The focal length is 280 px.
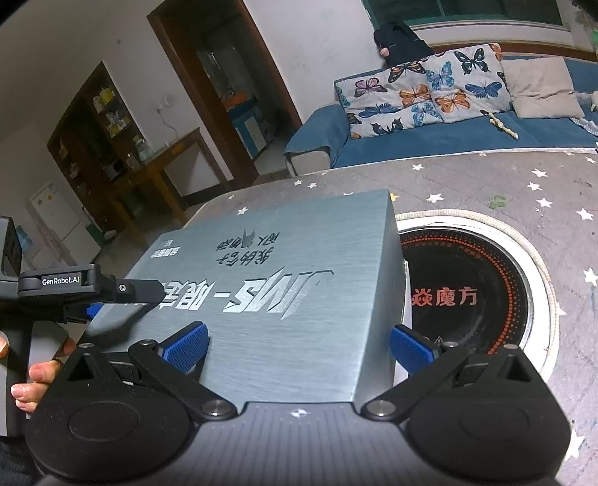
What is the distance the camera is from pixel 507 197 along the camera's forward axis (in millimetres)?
325

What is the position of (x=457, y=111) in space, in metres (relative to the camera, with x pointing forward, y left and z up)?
(1.362, -0.949, 0.802)

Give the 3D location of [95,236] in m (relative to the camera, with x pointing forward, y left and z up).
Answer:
(3.609, 3.225, 0.139)

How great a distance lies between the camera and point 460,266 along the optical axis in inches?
11.20

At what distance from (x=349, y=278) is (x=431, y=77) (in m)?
1.801

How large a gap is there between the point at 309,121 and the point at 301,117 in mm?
571

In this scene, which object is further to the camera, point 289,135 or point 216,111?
point 289,135

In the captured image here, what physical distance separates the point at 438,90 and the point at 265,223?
5.706 feet

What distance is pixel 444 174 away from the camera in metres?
0.429

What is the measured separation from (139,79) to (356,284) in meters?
3.044

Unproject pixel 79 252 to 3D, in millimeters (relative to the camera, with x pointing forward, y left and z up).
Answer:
(3240, 3285, -99)

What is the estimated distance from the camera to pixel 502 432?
0.115 ft

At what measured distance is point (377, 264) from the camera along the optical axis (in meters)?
0.138

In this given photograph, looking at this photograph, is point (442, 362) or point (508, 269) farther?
point (508, 269)

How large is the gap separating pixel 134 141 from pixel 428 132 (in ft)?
9.665

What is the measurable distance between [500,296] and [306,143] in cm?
127.7

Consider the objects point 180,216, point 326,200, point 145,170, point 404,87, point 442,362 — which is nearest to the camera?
point 442,362

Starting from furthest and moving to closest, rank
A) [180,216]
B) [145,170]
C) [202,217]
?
[180,216], [145,170], [202,217]

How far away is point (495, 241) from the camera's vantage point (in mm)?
285

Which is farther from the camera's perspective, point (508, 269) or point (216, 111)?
point (216, 111)

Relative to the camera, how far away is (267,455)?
40mm

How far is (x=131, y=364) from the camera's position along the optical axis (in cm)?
7.5

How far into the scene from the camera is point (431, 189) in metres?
0.410
